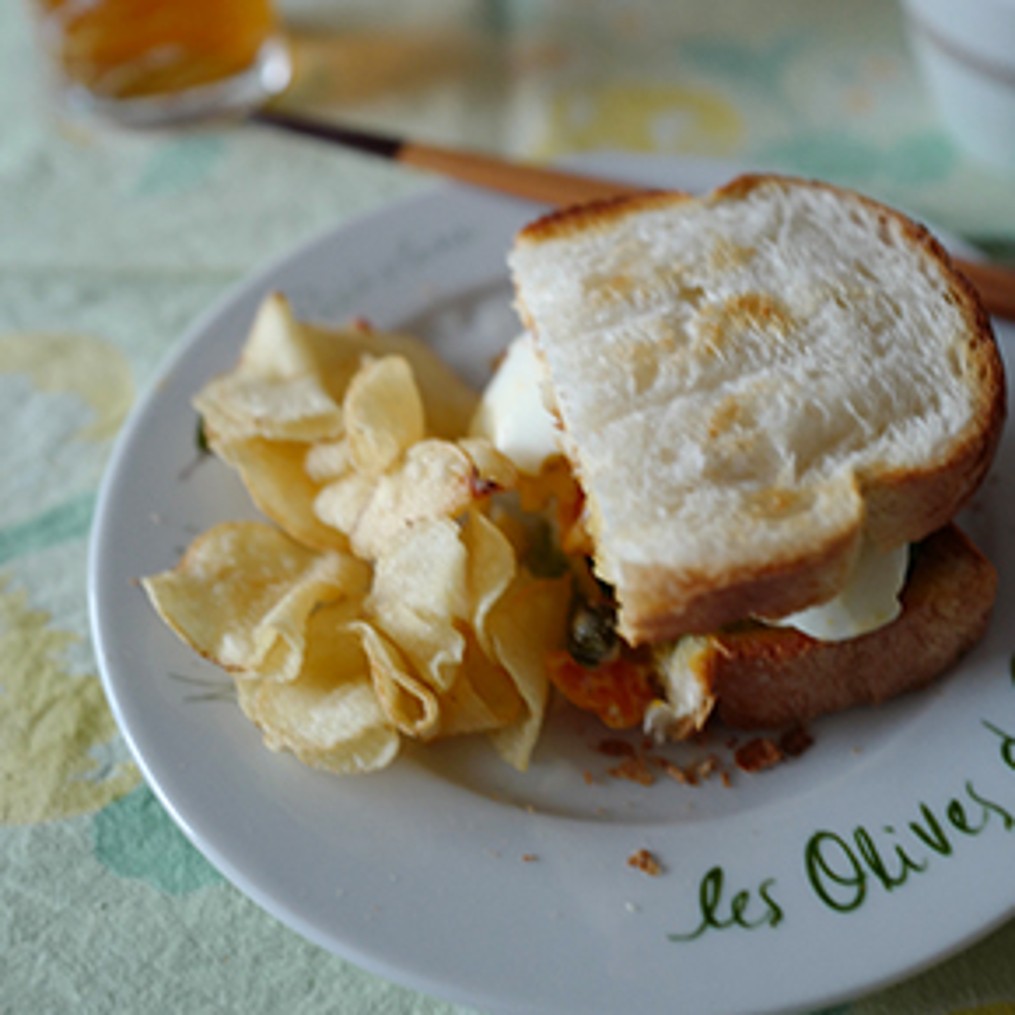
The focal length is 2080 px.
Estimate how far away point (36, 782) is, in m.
0.41
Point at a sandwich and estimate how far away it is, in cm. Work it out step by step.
Position in the image: (754, 449)
Edge pixels: (698, 197), (803, 722)
Apparent size = sqrt((803 - 698)**2 + (722 - 197)**2) = 535 px
True size ~ 10.5 cm
Distance = focal length * true size / apparent size = 2080 * 10.5 / 535 = 40.8 cm
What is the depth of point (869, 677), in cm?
40.3
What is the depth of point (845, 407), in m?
0.41
